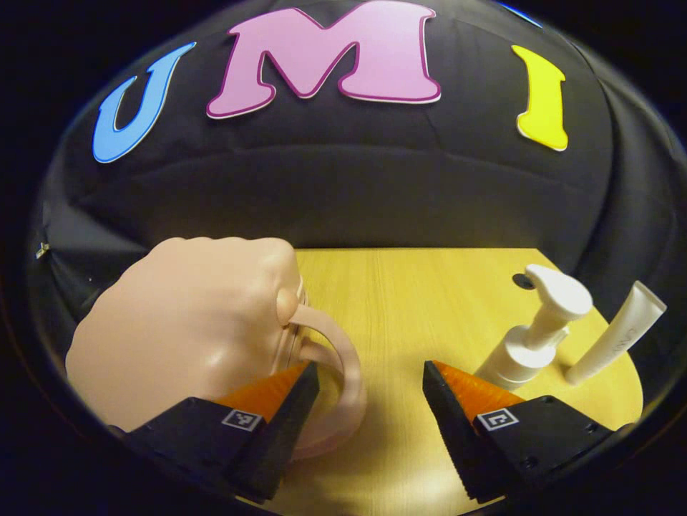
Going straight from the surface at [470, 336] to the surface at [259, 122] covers 47.2 cm.
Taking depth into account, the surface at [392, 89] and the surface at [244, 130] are 23.7 cm apart.
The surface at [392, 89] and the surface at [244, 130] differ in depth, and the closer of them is the surface at [392, 89].
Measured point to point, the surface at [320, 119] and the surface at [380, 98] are 9.4 cm apart.
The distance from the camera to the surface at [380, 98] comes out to 25.9 cm.
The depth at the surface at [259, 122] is 28.6 cm.
